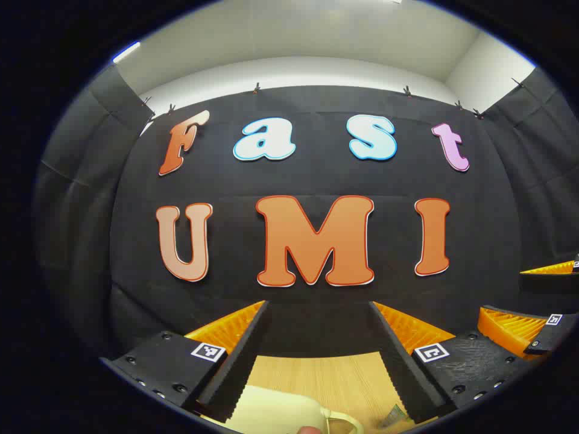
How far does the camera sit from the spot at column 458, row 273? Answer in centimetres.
49.3 cm.
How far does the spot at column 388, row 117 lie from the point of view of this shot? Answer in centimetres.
59.4 cm.
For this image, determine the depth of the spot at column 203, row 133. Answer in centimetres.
67.1 cm.
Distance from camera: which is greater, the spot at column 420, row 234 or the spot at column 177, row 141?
The spot at column 177, row 141.
